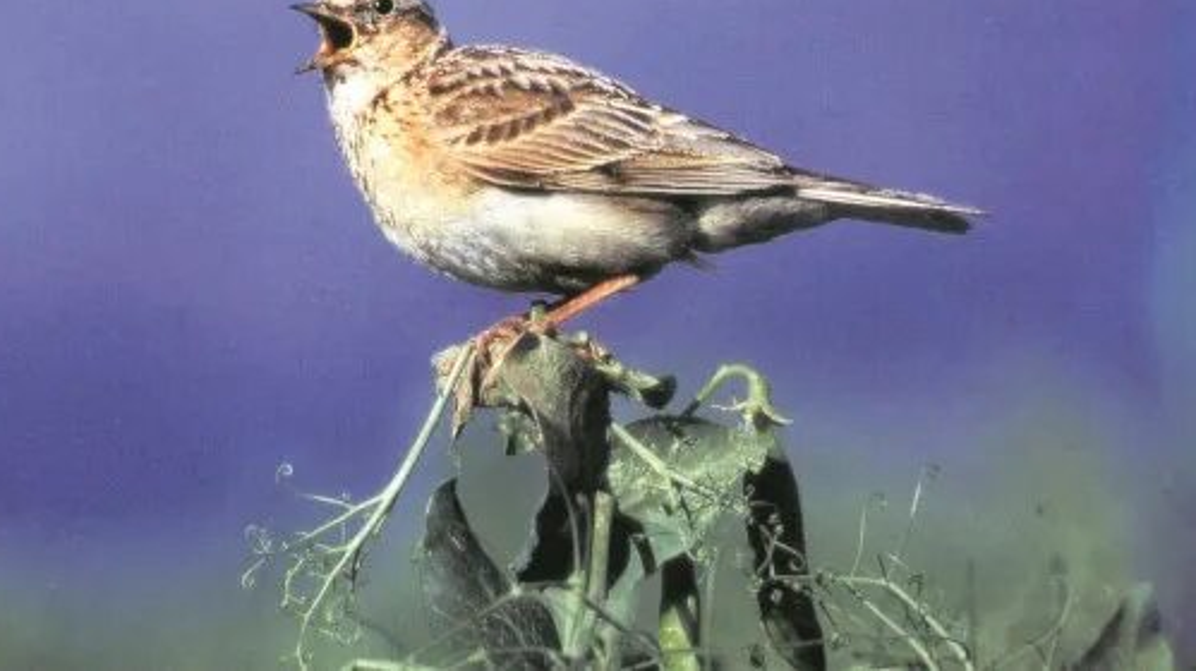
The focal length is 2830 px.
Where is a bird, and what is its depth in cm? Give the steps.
Position in the image: (547, 156)
Endpoints: (298, 70), (964, 228)
Span in pixels = √((964 − 298)² + (228 − 70)²) = 684 px
True span ≈ 16.8 cm
Distance = focal length × true span ÷ span in pixels = 2830 × 16.8 ÷ 684 = 69.5 cm
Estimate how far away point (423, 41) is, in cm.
74.3
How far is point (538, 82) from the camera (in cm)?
73.9
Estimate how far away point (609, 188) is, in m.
0.691
